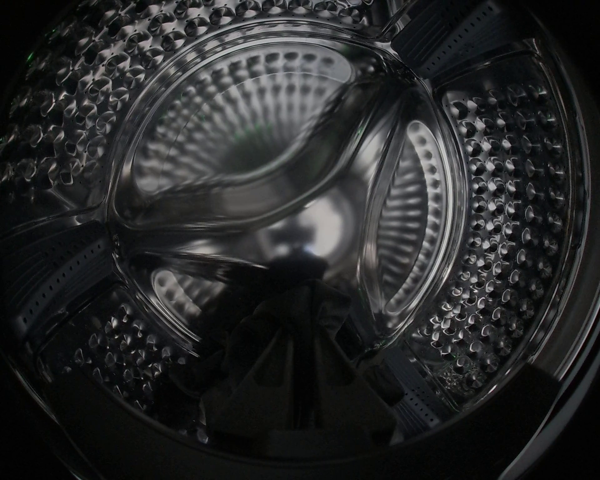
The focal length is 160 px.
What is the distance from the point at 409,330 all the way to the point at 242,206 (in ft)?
1.071

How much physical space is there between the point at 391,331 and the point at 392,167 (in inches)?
9.84

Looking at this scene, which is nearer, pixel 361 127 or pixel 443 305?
pixel 361 127

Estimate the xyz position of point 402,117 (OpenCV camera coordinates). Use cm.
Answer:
(12.4, -14.7, 14.5)

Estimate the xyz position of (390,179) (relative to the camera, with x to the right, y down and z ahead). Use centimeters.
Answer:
(9.7, -6.5, 15.5)

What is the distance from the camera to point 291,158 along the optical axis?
0.446ft

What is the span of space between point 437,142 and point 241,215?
0.262 m

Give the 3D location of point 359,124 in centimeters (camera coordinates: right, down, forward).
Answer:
(5.8, -11.2, 13.3)

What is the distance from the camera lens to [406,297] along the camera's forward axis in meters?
0.233

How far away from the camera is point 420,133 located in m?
0.158

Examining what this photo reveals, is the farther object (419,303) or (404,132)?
(419,303)

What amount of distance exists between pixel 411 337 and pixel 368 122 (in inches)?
13.06

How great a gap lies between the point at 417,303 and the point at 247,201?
310mm

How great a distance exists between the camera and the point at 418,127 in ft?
0.510

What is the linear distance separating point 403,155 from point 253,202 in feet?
0.604

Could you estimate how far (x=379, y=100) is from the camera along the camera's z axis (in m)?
0.128

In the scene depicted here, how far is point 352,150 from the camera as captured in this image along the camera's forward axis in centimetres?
13.7

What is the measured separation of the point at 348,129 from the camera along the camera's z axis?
0.436ft

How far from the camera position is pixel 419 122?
15.2 cm

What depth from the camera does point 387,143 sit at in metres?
0.142
